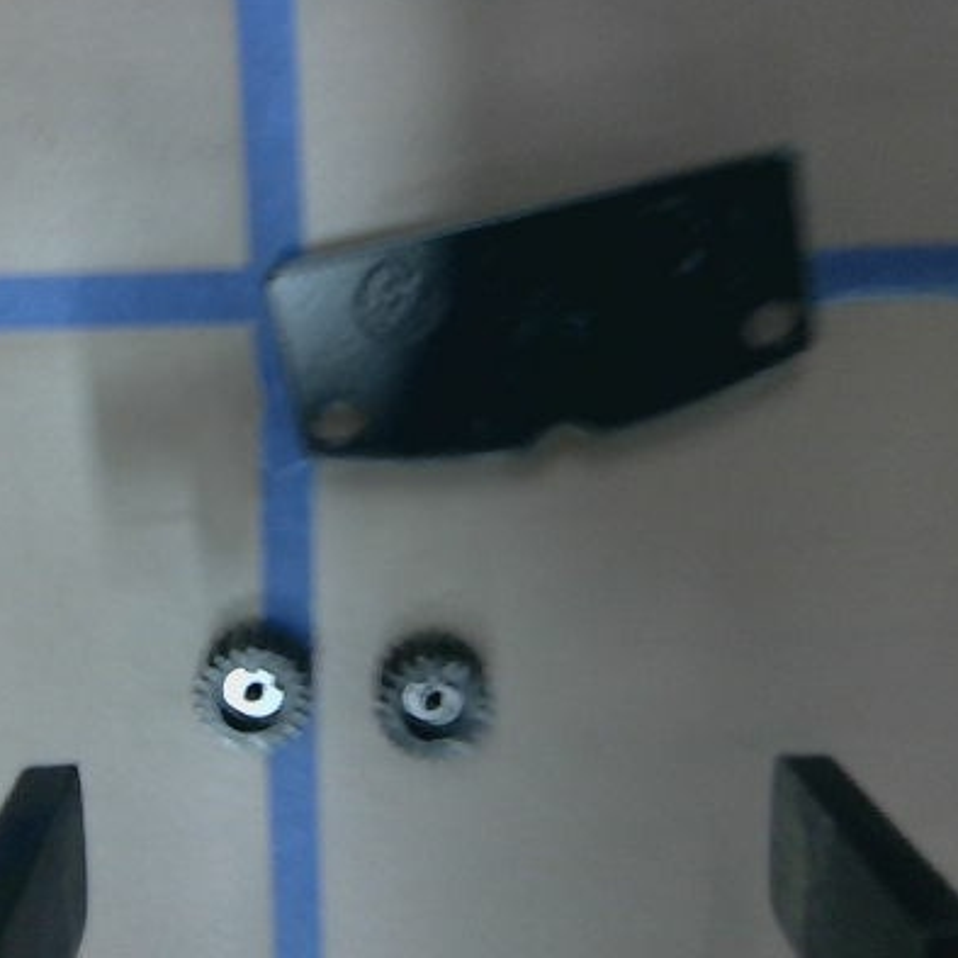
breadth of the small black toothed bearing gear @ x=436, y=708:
2 cm
